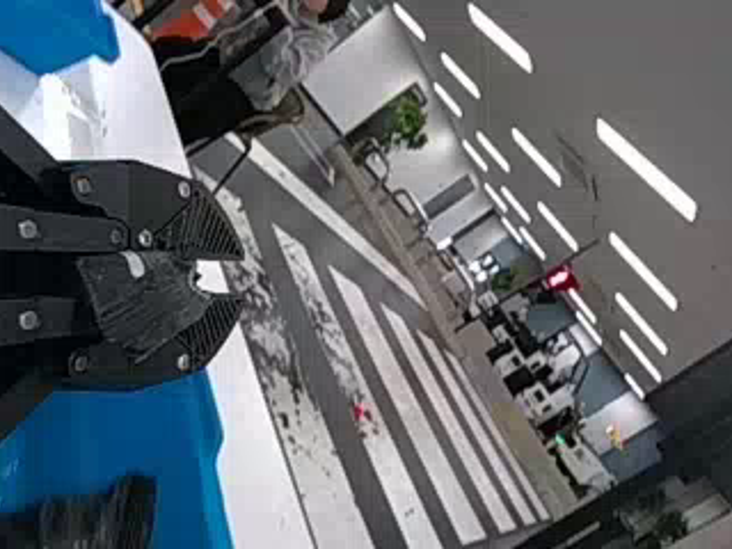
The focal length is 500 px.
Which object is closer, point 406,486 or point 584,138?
point 406,486

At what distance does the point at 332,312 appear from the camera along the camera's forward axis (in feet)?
11.34

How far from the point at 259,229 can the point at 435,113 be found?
5.57m

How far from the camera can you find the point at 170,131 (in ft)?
2.47

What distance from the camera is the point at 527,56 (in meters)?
5.16

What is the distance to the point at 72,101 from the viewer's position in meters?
0.55

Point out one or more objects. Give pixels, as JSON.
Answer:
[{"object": "wrinkled black packet", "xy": [140, 300]}]

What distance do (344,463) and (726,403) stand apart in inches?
61.16

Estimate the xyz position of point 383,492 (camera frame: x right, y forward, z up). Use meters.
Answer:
(0.087, 2.398, -1.056)

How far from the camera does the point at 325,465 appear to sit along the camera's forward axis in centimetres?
211.9

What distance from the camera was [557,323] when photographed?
911.3cm

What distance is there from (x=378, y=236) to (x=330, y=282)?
3.68 meters

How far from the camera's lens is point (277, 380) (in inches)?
87.40

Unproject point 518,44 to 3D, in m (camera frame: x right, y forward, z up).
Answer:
(1.631, 5.179, 2.462)

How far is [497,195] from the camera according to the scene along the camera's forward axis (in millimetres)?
8283

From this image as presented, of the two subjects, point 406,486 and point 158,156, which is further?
point 406,486

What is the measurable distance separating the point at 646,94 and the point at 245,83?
9.743 ft

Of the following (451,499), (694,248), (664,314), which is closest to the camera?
(451,499)
